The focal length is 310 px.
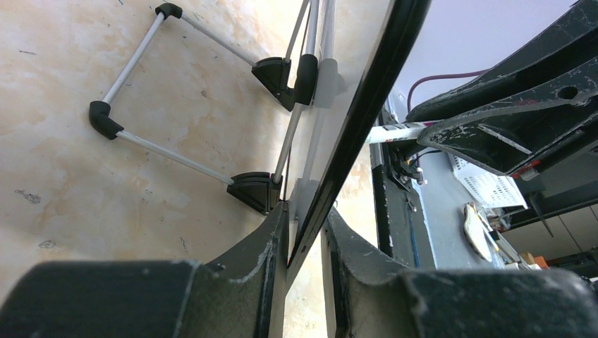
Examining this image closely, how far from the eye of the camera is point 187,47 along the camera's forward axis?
0.920 ft

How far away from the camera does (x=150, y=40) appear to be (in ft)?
0.82

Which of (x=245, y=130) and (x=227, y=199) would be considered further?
(x=245, y=130)

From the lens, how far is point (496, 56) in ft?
2.44

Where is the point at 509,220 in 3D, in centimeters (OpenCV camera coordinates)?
(284.2, 70.9, 417.3)

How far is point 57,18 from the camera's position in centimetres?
19.8

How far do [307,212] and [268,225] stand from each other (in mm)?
23

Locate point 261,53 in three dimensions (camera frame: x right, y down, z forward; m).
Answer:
(-0.053, -0.144, 0.380)

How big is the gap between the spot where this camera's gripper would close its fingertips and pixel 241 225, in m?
0.10

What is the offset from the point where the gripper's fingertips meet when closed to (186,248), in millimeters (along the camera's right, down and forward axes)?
(-75, 32, 44)

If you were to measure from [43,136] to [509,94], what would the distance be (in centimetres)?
26.9

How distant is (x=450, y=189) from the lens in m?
0.76

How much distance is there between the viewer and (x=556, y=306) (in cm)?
3.2

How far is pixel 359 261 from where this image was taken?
0.08m

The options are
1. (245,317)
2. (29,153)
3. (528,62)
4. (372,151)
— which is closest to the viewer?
(245,317)

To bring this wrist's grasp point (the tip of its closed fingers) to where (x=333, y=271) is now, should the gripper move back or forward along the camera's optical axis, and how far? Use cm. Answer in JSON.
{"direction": "back", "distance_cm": 5.0}

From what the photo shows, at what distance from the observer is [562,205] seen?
4.00 meters

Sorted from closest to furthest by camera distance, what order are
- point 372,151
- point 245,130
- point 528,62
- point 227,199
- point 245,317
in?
point 245,317 → point 528,62 → point 227,199 → point 245,130 → point 372,151

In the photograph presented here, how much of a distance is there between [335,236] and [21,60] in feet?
0.66

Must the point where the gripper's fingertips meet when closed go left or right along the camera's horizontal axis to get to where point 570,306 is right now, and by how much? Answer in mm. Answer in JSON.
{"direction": "right", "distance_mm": 28}

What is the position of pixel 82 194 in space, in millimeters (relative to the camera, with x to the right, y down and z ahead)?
(-120, 14, 163)

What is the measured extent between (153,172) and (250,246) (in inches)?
5.43

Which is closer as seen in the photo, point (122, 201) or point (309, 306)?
point (122, 201)

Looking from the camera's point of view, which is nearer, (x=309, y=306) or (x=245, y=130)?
(x=309, y=306)

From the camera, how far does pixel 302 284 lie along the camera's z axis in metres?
0.25

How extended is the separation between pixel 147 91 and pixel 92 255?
0.411ft

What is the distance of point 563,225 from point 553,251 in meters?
0.49
